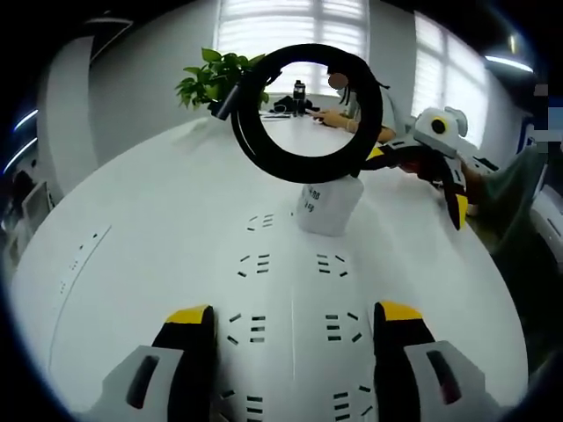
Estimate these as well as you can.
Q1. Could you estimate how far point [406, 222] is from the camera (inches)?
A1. 8.1 inches.

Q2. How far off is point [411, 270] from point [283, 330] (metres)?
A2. About 0.140 metres apart.

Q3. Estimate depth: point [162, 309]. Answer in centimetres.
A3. Its depth is about 11.0 centimetres.

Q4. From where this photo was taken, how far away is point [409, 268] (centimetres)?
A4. 15.0 centimetres or so.

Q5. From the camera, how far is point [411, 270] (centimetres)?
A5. It's 14.8 centimetres away.

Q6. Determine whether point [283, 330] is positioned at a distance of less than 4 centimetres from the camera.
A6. no

